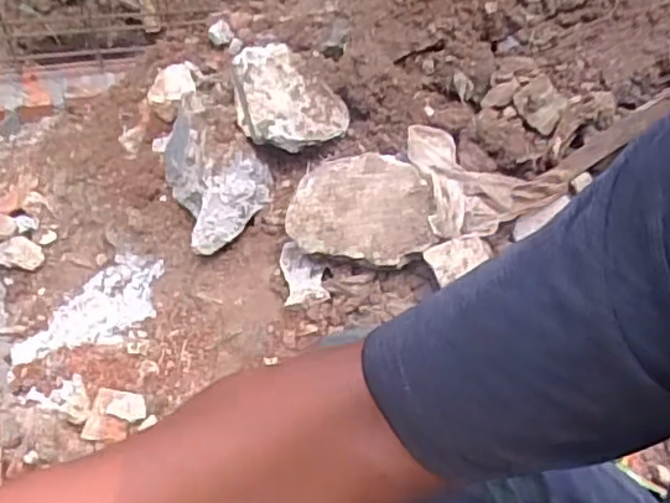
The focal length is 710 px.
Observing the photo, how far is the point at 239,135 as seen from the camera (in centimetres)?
101.5

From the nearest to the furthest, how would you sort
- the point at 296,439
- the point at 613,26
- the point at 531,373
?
the point at 531,373 → the point at 296,439 → the point at 613,26

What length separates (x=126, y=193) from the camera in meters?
1.138

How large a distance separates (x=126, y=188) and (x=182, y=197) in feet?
0.412

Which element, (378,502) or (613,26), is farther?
(613,26)

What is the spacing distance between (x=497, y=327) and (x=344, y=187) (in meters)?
0.647

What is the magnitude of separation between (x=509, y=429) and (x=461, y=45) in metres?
0.812

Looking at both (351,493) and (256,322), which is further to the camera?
(256,322)

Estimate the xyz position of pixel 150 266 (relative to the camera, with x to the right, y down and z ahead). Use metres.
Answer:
(-0.286, 0.024, 1.095)

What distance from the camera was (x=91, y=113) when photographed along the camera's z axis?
130.6 cm

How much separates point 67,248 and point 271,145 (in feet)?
1.407

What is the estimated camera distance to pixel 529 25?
3.329 ft

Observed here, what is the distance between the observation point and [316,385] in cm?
33.9

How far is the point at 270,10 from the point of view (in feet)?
4.130

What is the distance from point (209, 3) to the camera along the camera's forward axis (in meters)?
1.732

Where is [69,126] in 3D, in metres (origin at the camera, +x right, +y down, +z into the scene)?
(-0.490, -0.230, 1.301)

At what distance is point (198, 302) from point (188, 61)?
17.59 inches

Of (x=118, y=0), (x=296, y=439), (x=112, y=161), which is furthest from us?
(x=118, y=0)

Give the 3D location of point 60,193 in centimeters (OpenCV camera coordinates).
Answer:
(-47.9, -10.0, 122.5)

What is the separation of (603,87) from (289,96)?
0.418m

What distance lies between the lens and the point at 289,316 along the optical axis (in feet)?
3.170

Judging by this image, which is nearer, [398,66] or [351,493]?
[351,493]

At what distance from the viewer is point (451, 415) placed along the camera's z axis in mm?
310
